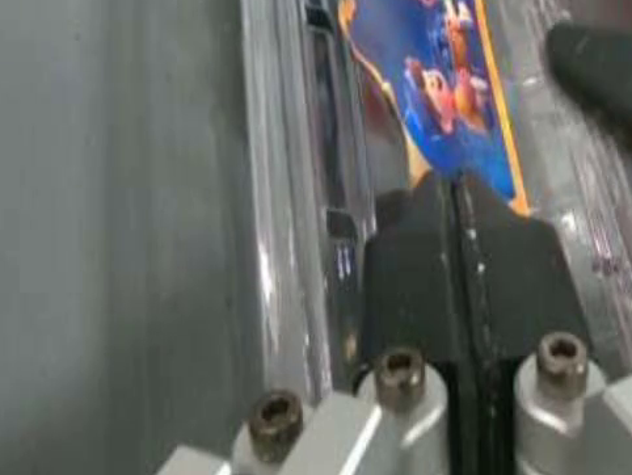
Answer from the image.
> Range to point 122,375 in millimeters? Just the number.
107
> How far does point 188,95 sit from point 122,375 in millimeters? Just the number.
45
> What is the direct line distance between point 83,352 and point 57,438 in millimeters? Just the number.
10
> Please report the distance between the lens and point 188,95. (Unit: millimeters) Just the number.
132
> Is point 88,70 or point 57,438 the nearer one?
point 57,438
